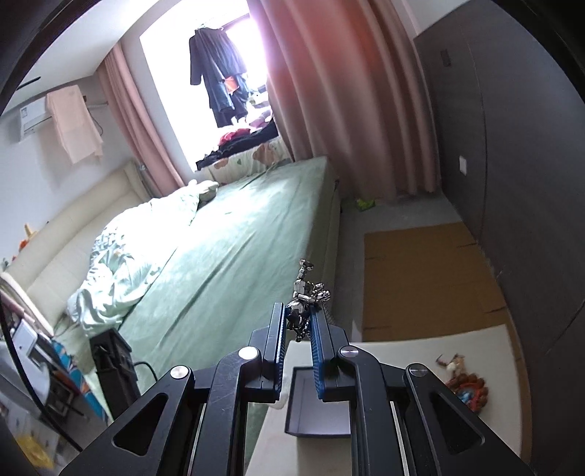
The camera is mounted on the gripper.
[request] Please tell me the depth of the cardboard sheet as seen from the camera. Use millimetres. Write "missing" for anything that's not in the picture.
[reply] 927
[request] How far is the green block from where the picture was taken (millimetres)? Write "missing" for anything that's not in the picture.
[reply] missing
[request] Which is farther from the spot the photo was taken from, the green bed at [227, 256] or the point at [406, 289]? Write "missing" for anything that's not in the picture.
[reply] point at [406, 289]
